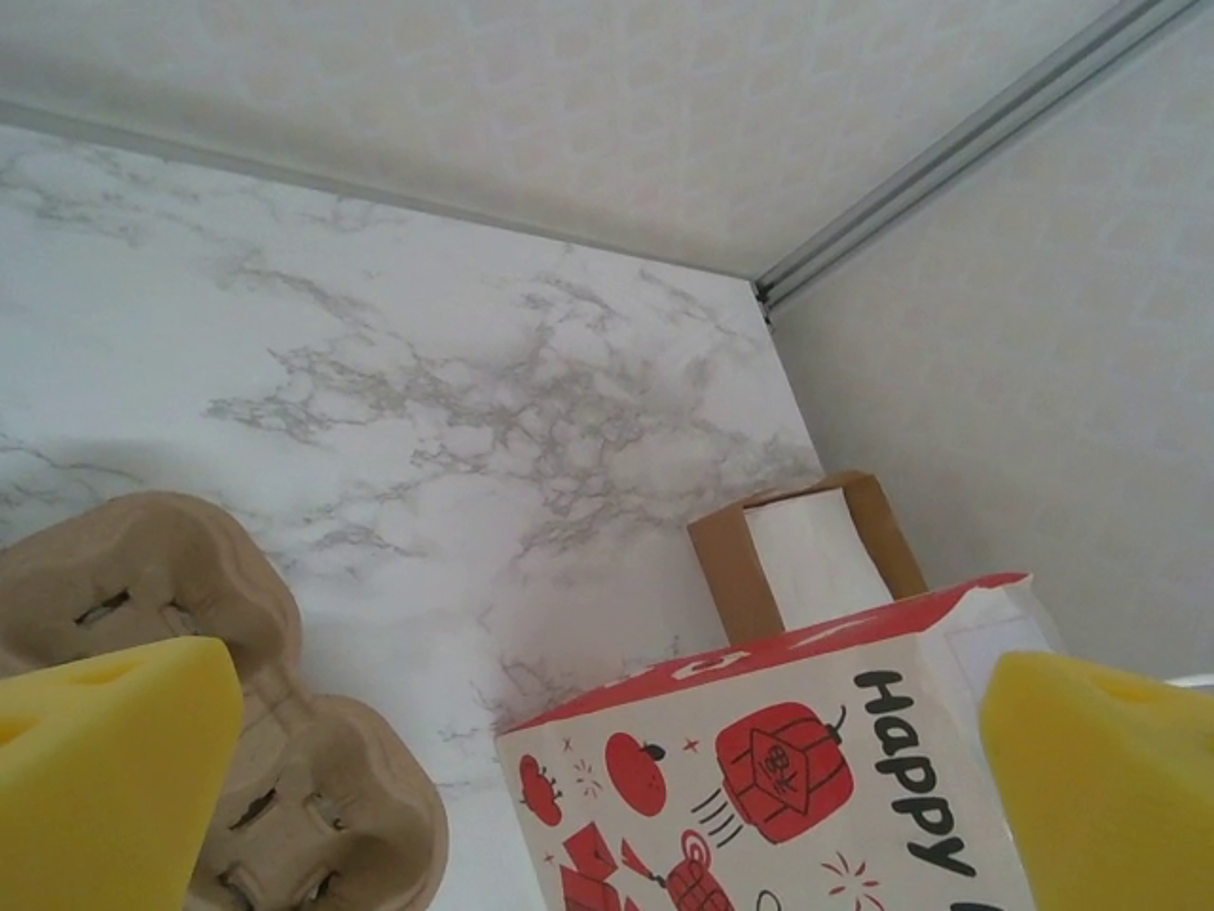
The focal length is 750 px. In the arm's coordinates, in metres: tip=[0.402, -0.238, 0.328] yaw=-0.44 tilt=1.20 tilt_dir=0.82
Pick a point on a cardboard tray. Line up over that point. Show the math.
Cardboard tray: at (331, 820)
Spot straight below the gripper: (154, 844)
Offset right in the image ≈ 0.065 m
Offset up in the image ≈ 0.012 m
Image right, in the arm's axes = (cos(yaw), sin(yaw)) = (cos(-0.44), sin(-0.44)) = (0.905, -0.426)
Image up, in the arm's axes = (-sin(yaw), cos(yaw)) = (0.426, 0.905)
Move = offset right × image right + offset up × image up = 0.065 × (0.905, -0.426) + 0.012 × (0.426, 0.905) = (0.064, -0.017) m
Goal = tip + move = (0.402, -0.238) + (0.064, -0.017) = (0.466, -0.255) m
Length of the move = √(0.064² + (-0.017)²) = 0.066 m
Lined up already (within 0.02 m)? 0.066 ≥ 0.02, so no
